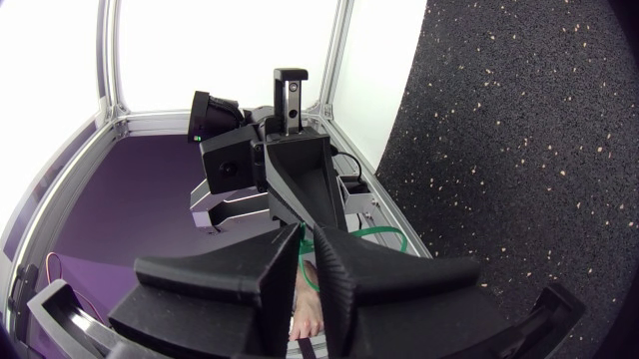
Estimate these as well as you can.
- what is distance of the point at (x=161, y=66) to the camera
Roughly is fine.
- 56 cm
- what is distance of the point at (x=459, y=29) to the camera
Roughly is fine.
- 24 cm
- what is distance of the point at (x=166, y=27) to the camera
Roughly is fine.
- 49 cm
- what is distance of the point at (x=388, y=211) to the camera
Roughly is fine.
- 41 cm
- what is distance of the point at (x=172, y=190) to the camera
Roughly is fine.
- 142 cm
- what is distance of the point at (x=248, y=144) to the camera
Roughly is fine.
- 18 cm
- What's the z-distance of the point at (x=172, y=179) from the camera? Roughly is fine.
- 148 cm
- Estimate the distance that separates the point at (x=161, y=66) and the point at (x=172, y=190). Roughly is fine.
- 112 cm
